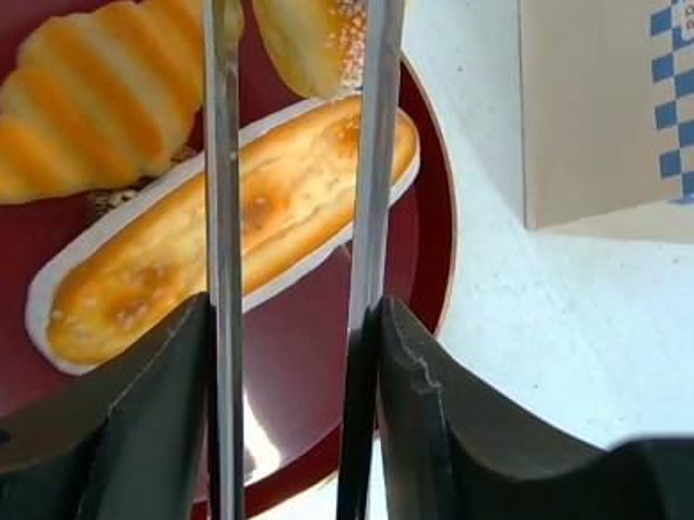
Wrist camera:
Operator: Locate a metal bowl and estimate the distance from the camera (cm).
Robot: I don't see any metal bowl in this image.
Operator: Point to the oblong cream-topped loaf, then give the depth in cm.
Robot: [287, 198], 31.7 centimetres
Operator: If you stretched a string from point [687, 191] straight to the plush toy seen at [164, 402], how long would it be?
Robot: No plush toy in view, so I can't say.
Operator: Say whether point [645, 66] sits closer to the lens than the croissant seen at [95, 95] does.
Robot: no
